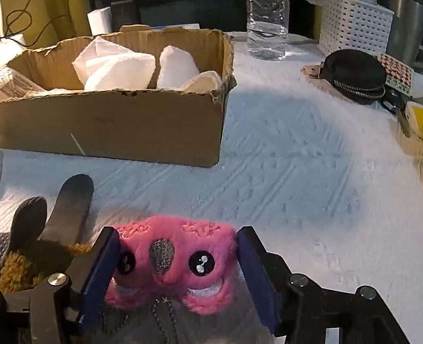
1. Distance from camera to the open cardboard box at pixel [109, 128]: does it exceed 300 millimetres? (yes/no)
No.
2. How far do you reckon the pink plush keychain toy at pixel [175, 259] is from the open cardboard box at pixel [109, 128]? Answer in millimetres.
102 millimetres.
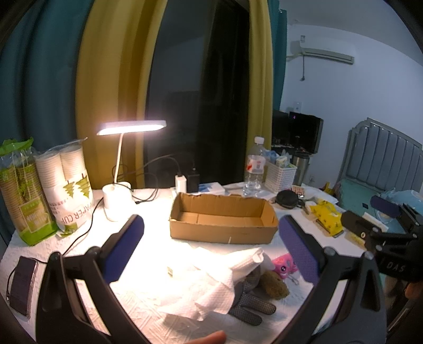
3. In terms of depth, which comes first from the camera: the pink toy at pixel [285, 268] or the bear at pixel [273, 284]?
The bear.
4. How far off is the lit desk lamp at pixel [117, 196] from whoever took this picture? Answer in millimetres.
411 millimetres.
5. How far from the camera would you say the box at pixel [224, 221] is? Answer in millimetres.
452 millimetres.
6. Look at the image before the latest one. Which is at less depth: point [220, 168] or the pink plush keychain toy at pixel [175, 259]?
The pink plush keychain toy at pixel [175, 259].
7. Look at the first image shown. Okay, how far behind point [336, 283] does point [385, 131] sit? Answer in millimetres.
95 millimetres.
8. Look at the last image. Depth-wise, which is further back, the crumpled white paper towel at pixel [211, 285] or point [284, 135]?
Point [284, 135].
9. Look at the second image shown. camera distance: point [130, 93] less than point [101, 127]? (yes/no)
No.
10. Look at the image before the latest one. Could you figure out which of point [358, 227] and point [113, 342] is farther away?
Point [358, 227].
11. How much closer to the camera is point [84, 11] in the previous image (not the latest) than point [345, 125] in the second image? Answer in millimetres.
1020 millimetres.
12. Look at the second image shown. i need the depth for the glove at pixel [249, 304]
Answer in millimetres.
204 millimetres.
